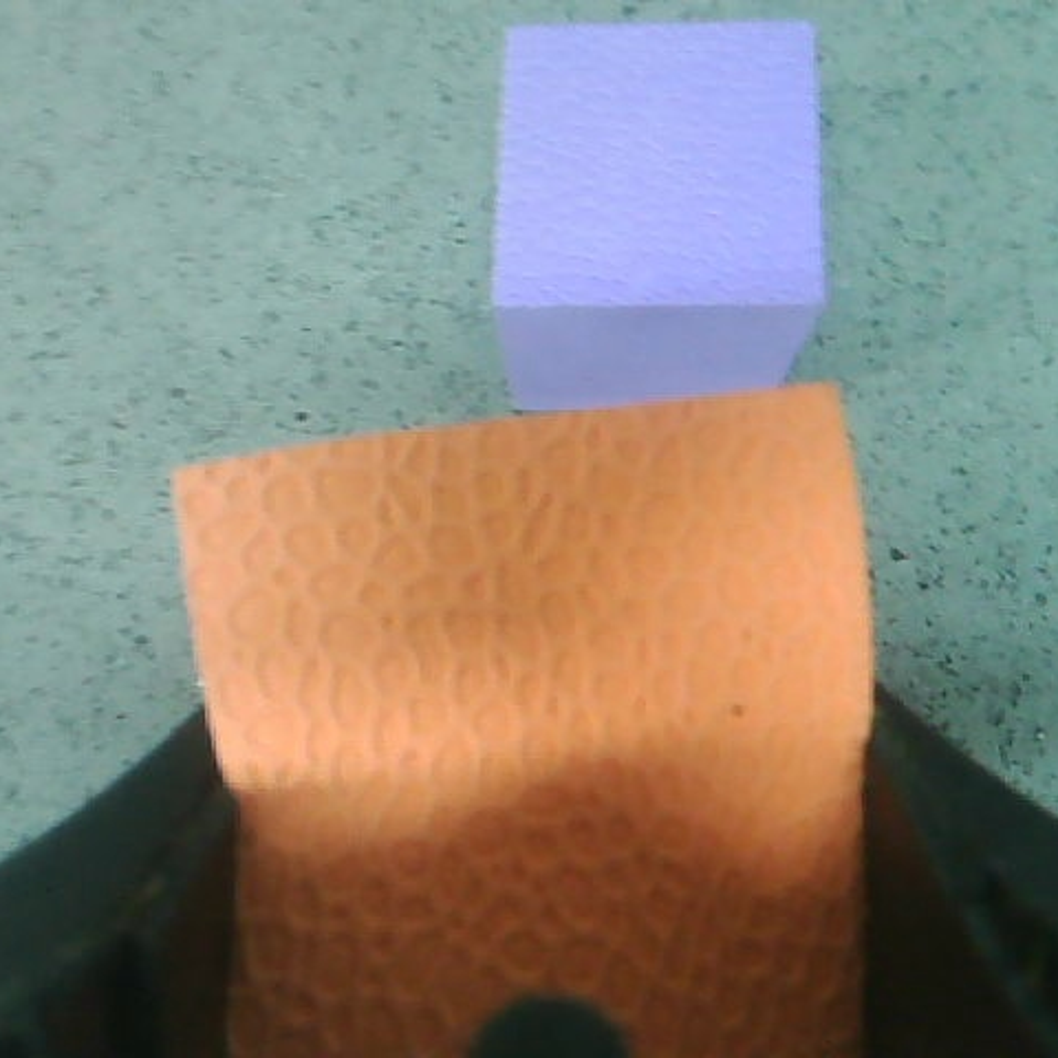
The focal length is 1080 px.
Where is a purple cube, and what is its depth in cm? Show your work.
Pixel: (660, 232)
Edges: (497, 218), (819, 212)
Span in pixels = √((819 − 497)² + (218 − 212)²) = 322 px
Actual span ≈ 5.9 cm
Distance from the camera = focal length × actual span ÷ span in pixels = 1080 × 5.9 ÷ 322 = 19.8 cm
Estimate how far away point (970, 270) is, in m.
0.26
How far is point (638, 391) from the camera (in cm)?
24.1
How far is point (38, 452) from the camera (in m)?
0.26
